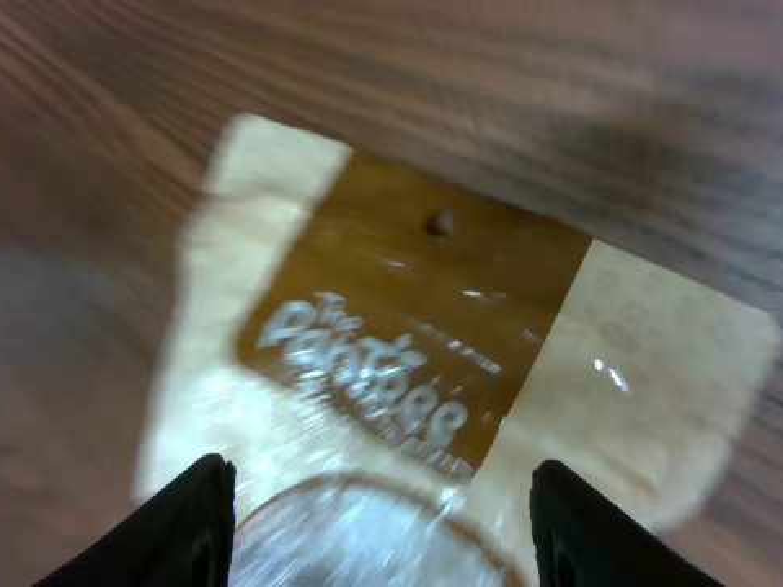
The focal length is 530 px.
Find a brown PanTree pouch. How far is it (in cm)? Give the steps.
Pixel: (398, 325)
Edge pixels: (297, 240), (531, 362)
Span in pixels = sqrt((531 - 297)^2 + (362 - 240)^2) = 264 px
Actual span: about 6.7 cm
Distance from the camera = focal length * actual span / span in pixels = 530 * 6.7 / 264 = 13.5 cm
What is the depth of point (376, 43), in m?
0.150
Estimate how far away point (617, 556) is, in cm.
6.2
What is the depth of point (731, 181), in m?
0.116
